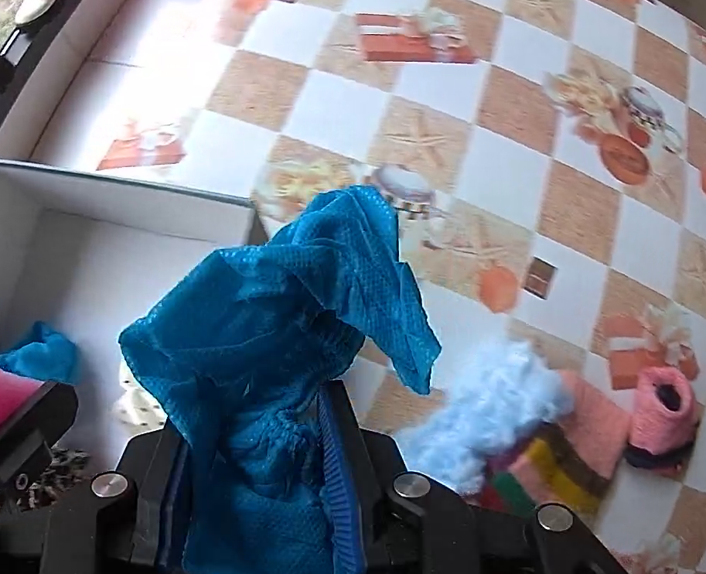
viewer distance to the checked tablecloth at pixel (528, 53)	34.5 centimeters.
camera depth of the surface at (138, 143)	32.6 centimeters.
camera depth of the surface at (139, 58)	97.0 centimeters.
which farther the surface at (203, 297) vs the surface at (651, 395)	The surface at (651, 395).
